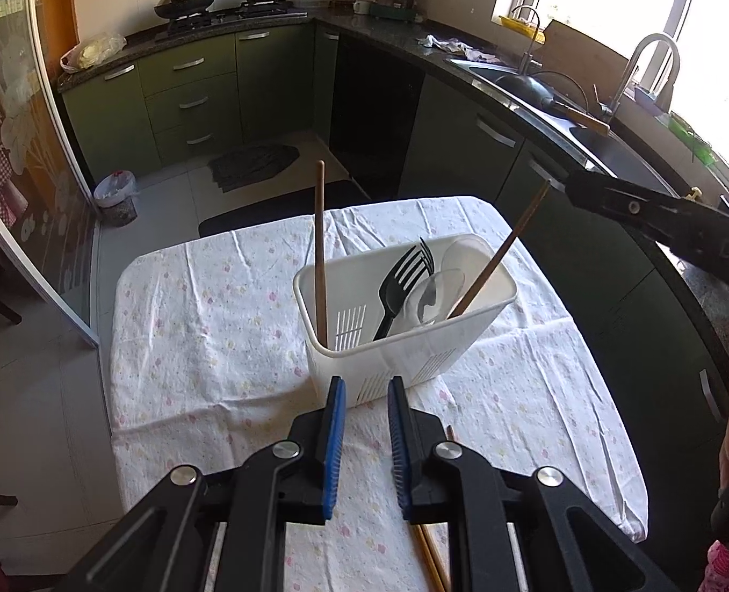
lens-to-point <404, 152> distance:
1.103 m
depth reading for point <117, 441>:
0.253 m
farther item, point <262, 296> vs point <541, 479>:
point <262, 296>
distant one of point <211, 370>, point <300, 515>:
point <211, 370>
